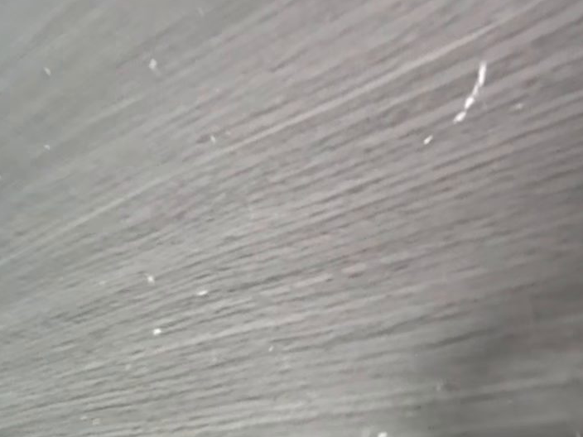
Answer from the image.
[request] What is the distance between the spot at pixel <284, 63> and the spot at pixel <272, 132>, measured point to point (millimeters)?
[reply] 16
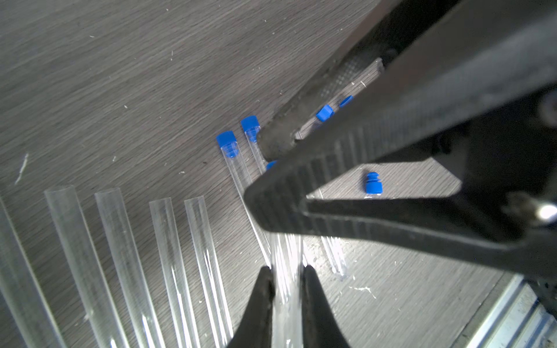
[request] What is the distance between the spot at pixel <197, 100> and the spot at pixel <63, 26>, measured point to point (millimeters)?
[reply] 119
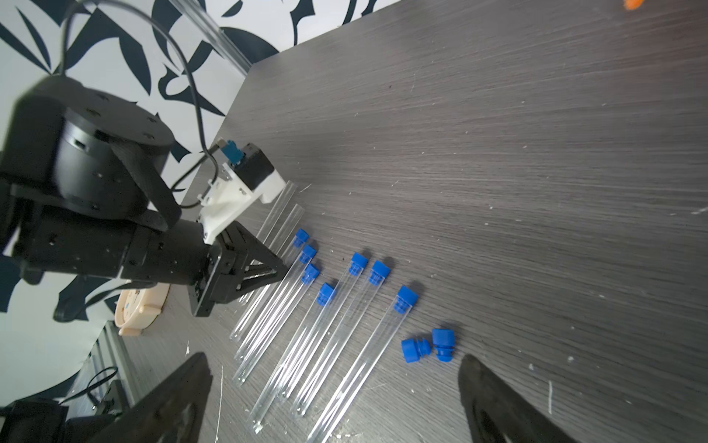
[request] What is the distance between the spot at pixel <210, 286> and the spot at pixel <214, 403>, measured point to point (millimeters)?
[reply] 167
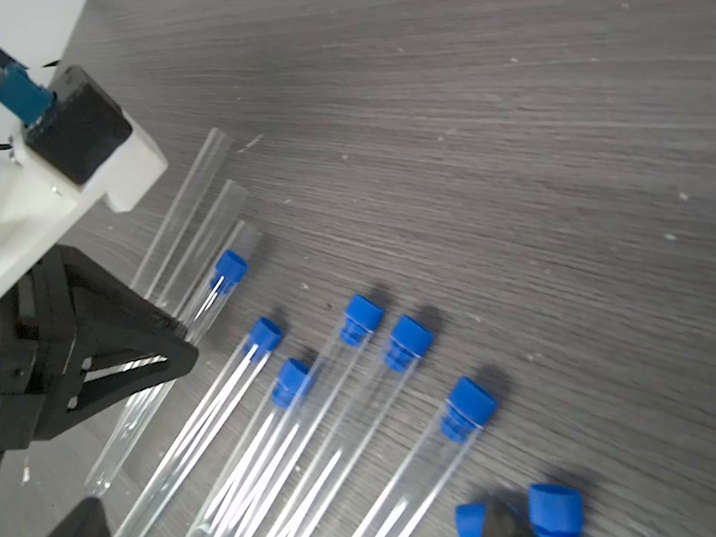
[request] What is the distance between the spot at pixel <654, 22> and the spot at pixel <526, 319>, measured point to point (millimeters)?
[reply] 122
